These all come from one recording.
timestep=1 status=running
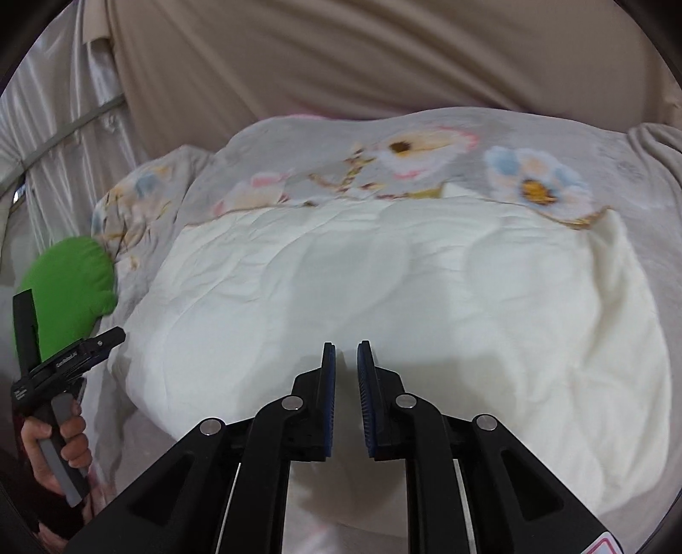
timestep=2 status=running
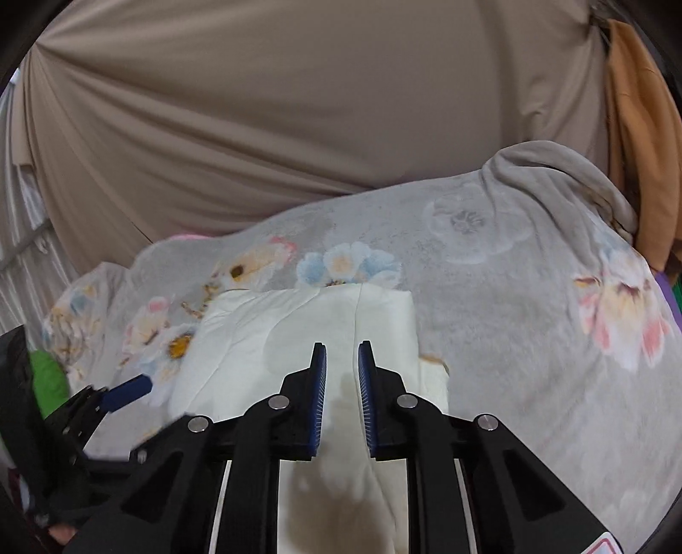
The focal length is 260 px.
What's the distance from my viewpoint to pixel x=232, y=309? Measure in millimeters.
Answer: 288 mm
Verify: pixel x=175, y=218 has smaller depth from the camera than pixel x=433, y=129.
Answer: nope
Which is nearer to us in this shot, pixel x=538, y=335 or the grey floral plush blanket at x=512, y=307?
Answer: pixel x=538, y=335
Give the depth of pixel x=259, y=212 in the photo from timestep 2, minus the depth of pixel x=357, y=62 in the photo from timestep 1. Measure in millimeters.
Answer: 197 mm
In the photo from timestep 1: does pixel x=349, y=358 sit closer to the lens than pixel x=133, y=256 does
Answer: yep
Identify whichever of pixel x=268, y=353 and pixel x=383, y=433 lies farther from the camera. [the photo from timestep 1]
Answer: pixel x=268, y=353
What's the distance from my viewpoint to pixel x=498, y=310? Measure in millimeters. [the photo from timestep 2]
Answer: 296 mm
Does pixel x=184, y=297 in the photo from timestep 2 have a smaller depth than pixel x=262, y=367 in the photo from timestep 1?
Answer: nope
